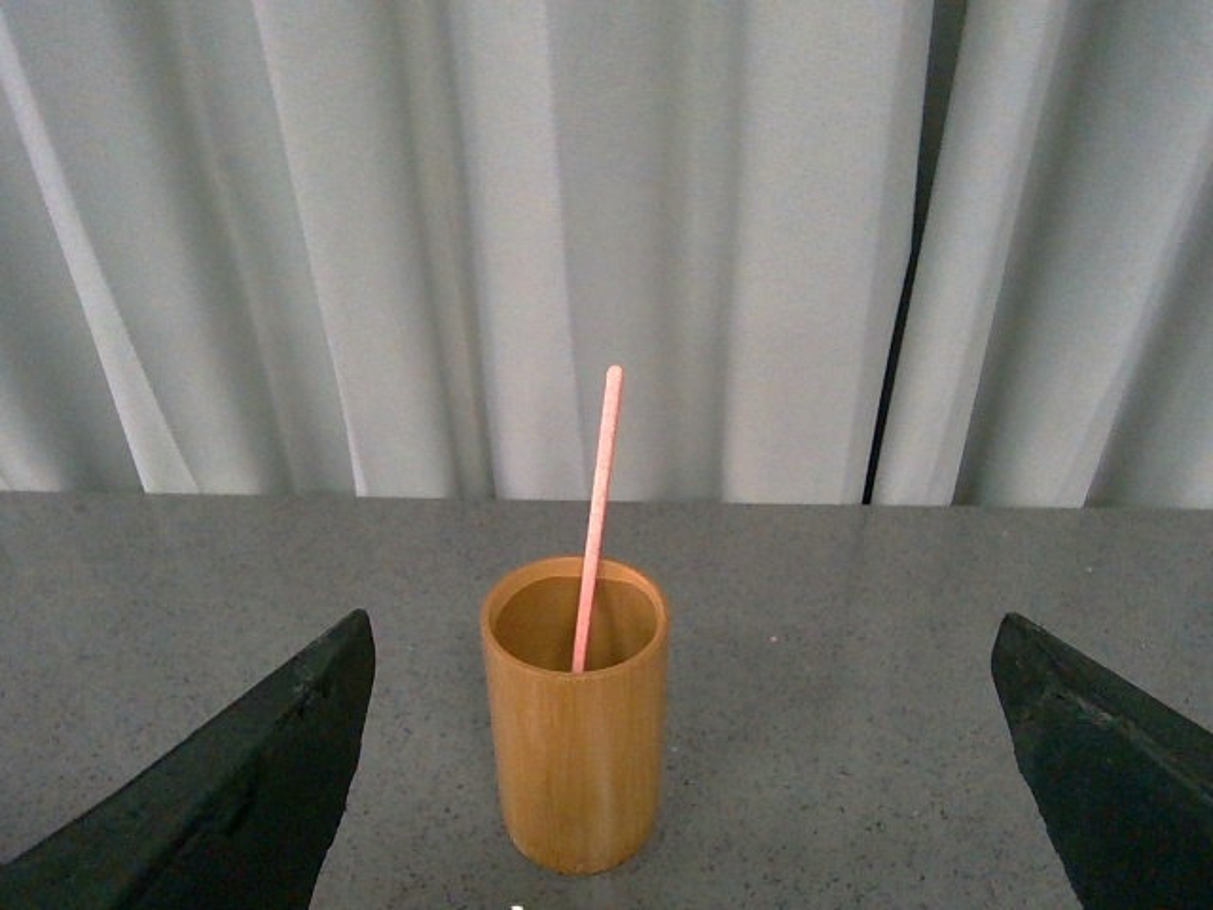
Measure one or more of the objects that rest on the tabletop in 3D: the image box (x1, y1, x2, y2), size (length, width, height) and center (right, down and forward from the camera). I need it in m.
- orange cup: [481, 555, 669, 874], [0.078, 0.075, 0.132], [-0.012, 0.126, 0.354] m

